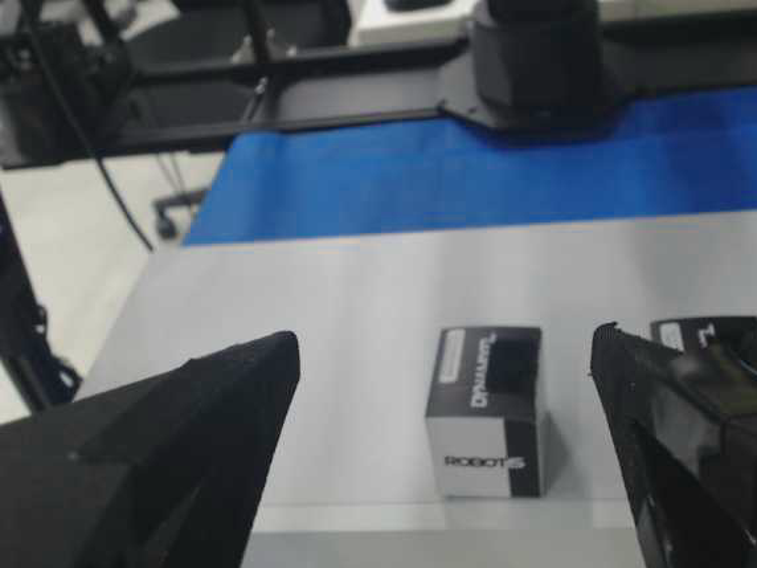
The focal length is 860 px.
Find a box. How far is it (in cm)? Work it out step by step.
Location: (486, 417)
Edges: (486, 327), (486, 495)
Apparent span = 495 - 327 = 168 px
Real span ≈ 7.7 cm
Distance = focal length · real span / apparent span = 860 · 7.7 / 168 = 39.4 cm
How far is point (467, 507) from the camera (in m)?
0.393
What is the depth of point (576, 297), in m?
0.500
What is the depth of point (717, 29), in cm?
90.7
